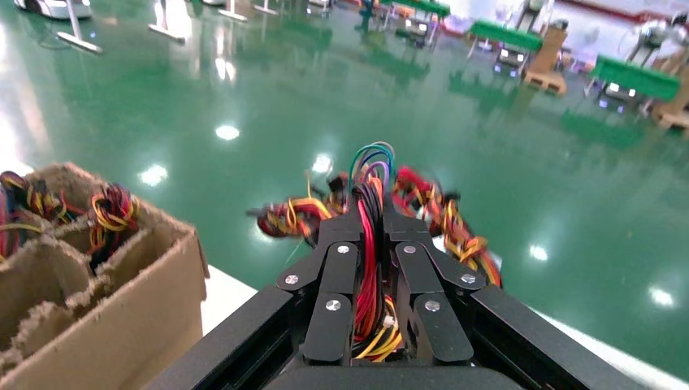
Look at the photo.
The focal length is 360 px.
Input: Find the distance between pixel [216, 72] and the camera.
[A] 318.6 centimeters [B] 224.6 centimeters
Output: [A]
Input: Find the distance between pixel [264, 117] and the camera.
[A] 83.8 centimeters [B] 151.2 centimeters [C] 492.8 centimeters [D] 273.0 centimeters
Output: [D]
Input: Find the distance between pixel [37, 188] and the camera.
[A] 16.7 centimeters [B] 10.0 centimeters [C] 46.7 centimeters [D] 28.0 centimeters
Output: [C]
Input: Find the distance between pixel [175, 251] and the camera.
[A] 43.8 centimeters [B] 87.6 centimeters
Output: [A]
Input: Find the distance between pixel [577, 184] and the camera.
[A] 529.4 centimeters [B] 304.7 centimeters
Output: [B]
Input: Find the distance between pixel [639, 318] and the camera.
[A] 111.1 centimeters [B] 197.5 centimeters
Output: [B]
